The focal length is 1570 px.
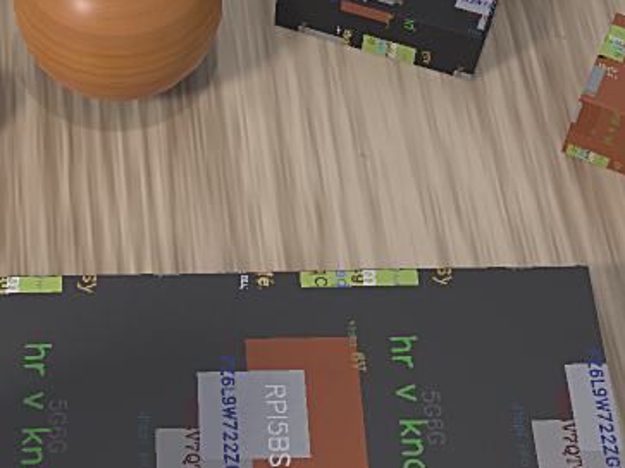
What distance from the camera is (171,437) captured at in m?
0.539

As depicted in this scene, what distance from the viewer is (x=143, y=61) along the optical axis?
23.17 inches

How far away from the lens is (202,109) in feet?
2.085

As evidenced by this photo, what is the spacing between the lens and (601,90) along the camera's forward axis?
609 millimetres

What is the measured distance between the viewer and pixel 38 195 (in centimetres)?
60.7

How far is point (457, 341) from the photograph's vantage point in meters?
0.569
